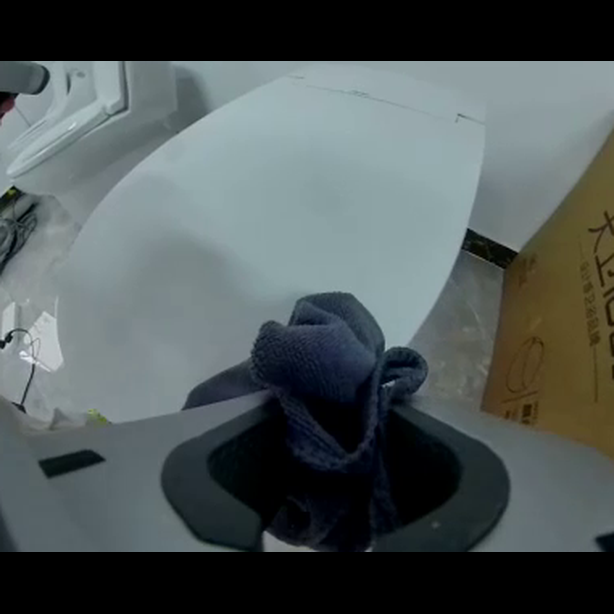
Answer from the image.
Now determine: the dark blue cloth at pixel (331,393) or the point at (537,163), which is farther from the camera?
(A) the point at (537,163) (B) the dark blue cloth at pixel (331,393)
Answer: (A)
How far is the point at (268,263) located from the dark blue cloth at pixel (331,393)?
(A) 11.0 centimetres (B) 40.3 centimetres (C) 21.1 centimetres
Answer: (A)
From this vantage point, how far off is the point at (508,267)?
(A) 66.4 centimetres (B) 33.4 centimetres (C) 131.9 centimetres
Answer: (A)
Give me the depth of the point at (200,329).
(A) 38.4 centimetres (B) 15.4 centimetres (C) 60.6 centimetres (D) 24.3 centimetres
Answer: (B)
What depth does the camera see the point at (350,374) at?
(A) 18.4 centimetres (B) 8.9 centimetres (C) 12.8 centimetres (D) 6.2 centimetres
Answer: (B)
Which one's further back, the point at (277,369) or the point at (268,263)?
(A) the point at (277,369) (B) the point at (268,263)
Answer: (B)
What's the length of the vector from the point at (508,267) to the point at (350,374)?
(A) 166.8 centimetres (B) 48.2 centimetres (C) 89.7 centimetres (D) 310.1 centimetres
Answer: (C)
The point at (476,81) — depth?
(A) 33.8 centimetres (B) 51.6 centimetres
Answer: (A)
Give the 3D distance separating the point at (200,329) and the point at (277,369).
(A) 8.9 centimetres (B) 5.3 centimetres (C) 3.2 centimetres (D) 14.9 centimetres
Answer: (A)
